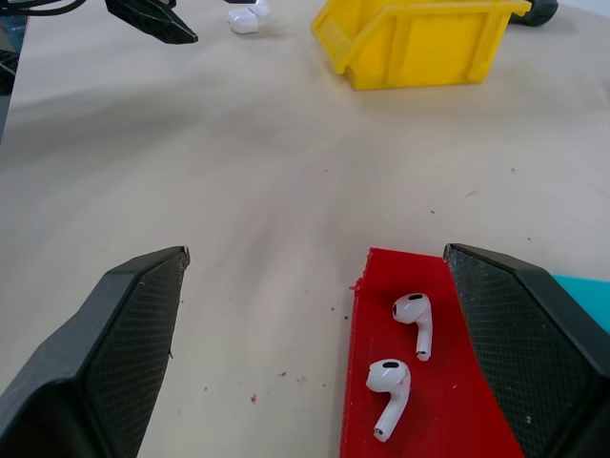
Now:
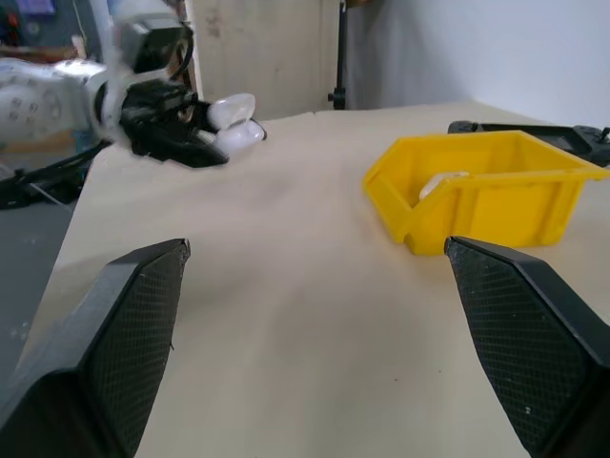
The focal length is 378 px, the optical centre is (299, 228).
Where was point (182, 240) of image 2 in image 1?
on the gripper
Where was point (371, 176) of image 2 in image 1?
[319, 20]
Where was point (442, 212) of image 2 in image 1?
[379, 43]
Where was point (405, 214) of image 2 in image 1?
[346, 46]
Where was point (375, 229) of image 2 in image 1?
[321, 71]
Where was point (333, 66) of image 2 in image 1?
out of view
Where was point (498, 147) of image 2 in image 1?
out of view
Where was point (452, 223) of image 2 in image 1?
[387, 57]
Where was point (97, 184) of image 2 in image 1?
[37, 34]
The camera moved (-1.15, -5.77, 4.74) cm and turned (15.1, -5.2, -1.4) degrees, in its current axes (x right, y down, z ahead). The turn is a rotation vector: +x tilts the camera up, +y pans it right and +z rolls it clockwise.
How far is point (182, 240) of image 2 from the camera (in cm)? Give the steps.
Same point in image 1: it moves with the camera, so can't triangulate
Depth: about 10.2 cm
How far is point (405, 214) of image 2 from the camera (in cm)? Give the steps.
Same point in image 1: (346, 46)
Lens distortion: small
Corrected for the turn = (346, 46) rotated by (-15.1, 5.2, 1.4) degrees = (379, 157)
Disparity in y = 157 - 214 = -57 px
Pixels from centre = 157 - 228 = -71 px
Depth = (focal length * move down - pixels from centre * move ahead) / disparity = (378 * (-5.77) - (-71) * 4.74) / (-57) = (-2181.06 - (-336.54)) / (-57) = -1844.52 / (-57) = 32.4 cm
